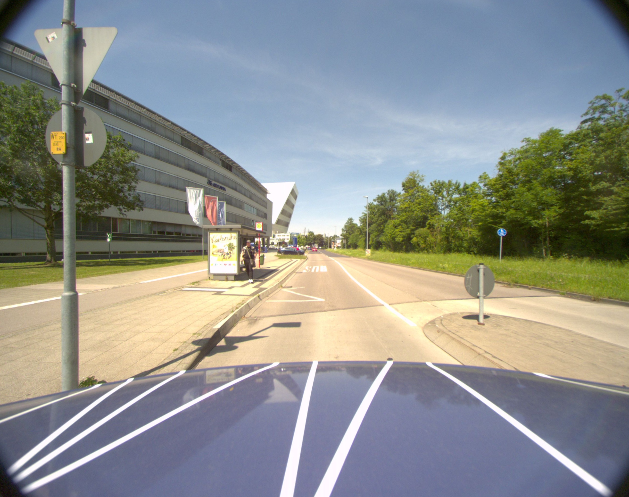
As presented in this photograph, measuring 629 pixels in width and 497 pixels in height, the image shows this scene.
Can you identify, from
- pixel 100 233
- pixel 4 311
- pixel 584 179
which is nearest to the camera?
pixel 4 311

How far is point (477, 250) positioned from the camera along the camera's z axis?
26449mm

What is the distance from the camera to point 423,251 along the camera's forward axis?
3813cm

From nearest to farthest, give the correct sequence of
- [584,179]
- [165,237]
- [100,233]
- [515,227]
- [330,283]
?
[330,283] → [584,179] → [515,227] → [100,233] → [165,237]

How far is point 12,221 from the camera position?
19.0 meters

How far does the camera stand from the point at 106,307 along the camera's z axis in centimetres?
568

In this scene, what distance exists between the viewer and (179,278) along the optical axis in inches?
423

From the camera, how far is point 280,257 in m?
27.0

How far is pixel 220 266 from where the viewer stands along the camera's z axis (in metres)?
9.34

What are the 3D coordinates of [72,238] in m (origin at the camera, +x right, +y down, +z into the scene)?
(-24.29, -1.24, 22.05)

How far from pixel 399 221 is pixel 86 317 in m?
47.5

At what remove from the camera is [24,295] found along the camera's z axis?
673 cm

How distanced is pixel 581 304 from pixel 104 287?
16.6m

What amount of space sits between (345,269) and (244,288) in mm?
9762

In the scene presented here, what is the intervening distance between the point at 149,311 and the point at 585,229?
89.3ft

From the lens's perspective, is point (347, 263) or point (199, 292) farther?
point (347, 263)

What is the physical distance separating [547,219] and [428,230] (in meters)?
15.9

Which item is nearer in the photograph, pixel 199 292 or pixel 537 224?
pixel 199 292

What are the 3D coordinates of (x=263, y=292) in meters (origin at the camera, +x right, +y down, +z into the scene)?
(-1.91, 1.50, 8.10)

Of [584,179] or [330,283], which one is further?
[584,179]

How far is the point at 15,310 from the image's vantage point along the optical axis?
5.24m

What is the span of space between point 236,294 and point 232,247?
8.16 ft

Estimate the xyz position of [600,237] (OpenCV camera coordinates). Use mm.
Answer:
(19929, -939, 15475)
